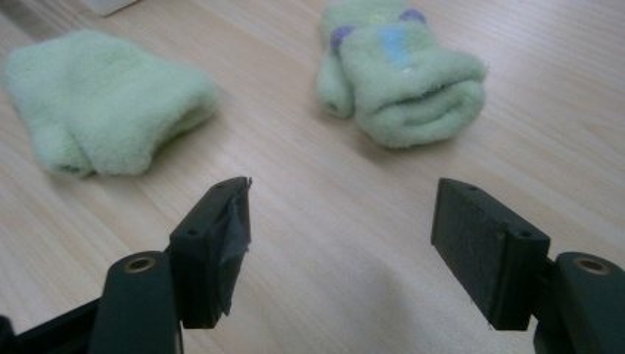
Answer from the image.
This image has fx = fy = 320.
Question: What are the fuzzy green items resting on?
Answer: They are on a light wood-grain surface.

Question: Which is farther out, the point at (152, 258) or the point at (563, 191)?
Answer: point at (563, 191)

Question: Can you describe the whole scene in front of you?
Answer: I'm looking down at a light surface with a wood-grain pattern, with the two dark jaws of my gripper open at the bottom of the view. Beyond them are two soft, fuzzy pale green items, one plain and one with purple and blue details. A bit of a white object shows at the top left edge.

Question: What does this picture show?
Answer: Two fuzzy pale green fabric items, which look like mittens or socks, lie on a light wood-grain surface in front of my open black gripper.

